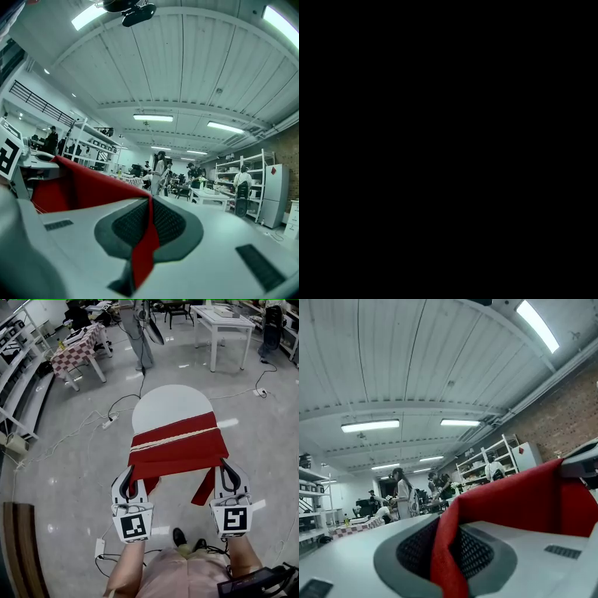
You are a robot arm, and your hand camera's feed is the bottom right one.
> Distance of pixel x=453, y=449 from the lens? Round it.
Approximately 5.6 m.
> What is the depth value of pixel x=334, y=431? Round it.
Approximately 2.1 m.
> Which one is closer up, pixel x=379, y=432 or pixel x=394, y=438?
Pixel x=379, y=432.
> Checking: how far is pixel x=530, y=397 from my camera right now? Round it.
Approximately 2.7 m.
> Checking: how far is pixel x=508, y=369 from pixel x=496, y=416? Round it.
Approximately 1.7 m.
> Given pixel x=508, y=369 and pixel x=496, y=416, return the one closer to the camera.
Pixel x=508, y=369.
